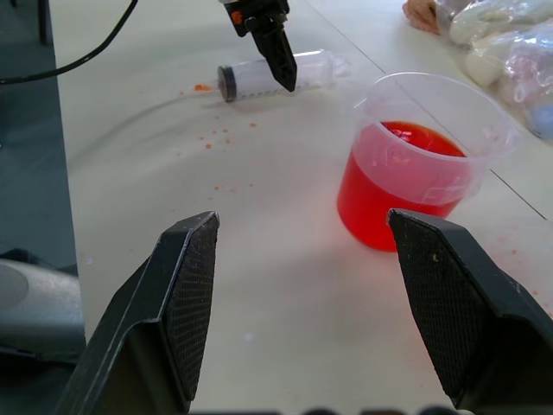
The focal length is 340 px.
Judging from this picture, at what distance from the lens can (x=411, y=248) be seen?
0.287ft

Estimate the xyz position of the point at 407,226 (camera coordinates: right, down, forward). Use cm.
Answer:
(3.6, 0.5, 9.0)

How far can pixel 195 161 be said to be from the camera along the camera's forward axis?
311mm

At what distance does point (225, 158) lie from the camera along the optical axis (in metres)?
0.315

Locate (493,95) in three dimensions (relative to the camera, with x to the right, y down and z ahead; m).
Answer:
(0.267, -0.134, 0.407)

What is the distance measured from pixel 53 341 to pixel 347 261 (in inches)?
13.46

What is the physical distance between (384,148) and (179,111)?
22.9cm

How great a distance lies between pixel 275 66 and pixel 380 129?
179 millimetres

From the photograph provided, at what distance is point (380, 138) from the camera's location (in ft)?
0.672

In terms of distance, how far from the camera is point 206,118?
1.145 feet

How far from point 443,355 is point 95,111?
0.372 meters

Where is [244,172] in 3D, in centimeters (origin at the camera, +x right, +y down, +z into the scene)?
(-2.4, -3.1, 30.6)

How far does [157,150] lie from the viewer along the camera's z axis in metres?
0.316

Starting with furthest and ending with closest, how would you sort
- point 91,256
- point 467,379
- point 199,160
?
point 199,160, point 91,256, point 467,379

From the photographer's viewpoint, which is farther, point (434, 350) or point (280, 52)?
point (280, 52)

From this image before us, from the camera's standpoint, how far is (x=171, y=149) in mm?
319

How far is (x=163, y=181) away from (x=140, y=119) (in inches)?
3.59

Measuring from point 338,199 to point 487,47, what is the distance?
300 mm

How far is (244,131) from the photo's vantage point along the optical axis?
1.113 ft

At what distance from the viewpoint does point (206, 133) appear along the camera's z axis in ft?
1.100

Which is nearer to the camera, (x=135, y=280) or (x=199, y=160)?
(x=135, y=280)

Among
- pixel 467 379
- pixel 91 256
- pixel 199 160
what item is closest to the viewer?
pixel 467 379
